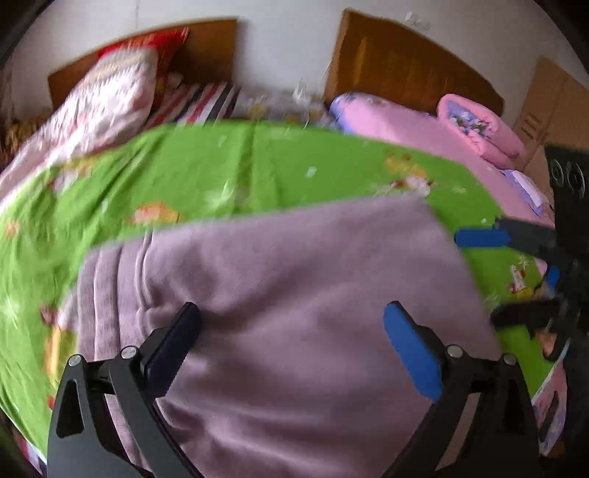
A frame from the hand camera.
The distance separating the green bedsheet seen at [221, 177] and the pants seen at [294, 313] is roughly 21.4 cm.
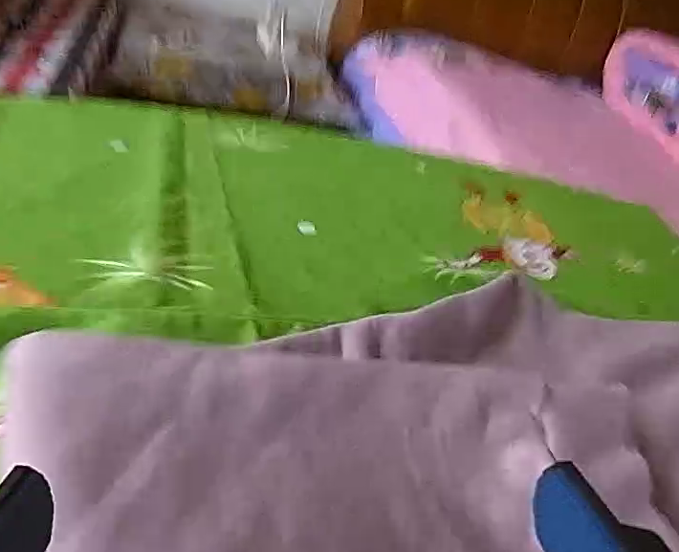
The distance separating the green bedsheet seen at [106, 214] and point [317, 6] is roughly 139.0 cm.
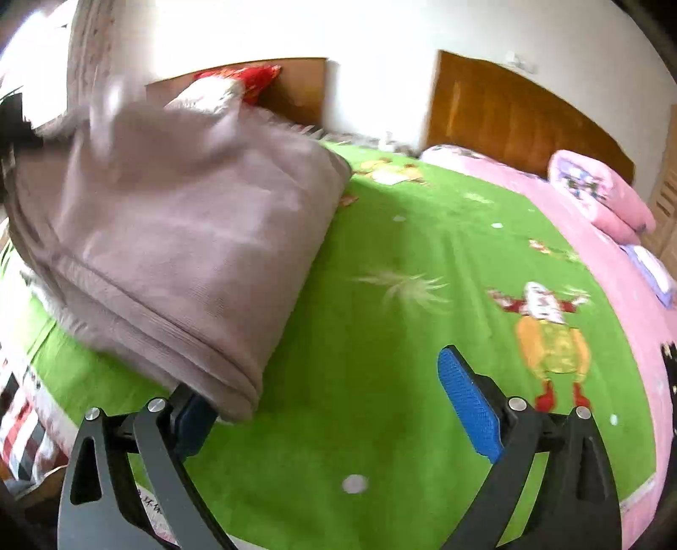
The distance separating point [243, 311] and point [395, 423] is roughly 9.6 cm.
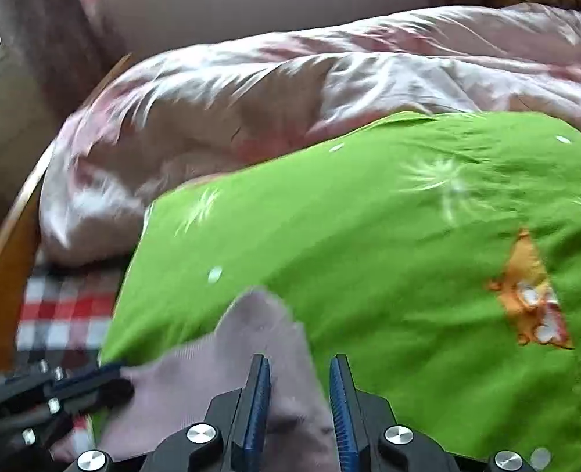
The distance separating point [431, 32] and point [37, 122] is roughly 177.9 cm.
